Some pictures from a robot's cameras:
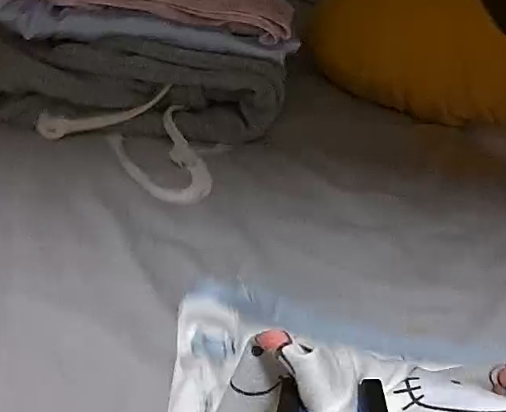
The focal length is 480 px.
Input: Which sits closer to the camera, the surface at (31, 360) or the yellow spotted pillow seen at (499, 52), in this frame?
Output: The surface at (31, 360).
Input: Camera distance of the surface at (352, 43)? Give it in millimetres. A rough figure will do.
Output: 503 millimetres.
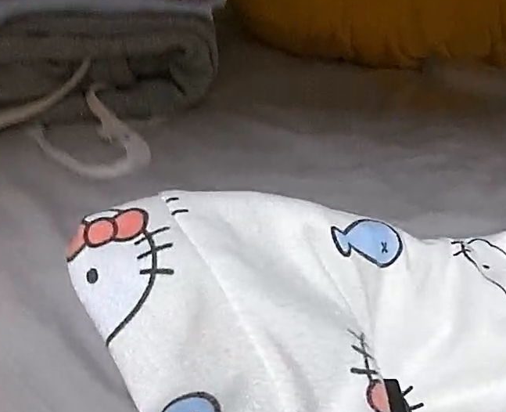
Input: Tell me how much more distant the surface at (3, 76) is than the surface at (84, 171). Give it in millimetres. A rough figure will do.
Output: 44 millimetres.
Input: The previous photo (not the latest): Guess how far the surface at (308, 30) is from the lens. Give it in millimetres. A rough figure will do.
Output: 551 millimetres.
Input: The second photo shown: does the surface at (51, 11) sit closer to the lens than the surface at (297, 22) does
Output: Yes.
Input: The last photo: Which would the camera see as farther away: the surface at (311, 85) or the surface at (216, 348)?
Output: The surface at (311, 85).
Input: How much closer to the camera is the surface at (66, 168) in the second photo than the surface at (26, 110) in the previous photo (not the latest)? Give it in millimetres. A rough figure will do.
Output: 109 millimetres.
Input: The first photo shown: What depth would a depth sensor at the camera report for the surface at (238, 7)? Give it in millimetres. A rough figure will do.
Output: 418 millimetres.
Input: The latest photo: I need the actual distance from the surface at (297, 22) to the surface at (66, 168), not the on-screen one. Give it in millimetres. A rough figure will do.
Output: 288 millimetres.
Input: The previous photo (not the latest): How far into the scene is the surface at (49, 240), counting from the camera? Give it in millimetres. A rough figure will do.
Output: 286 millimetres.
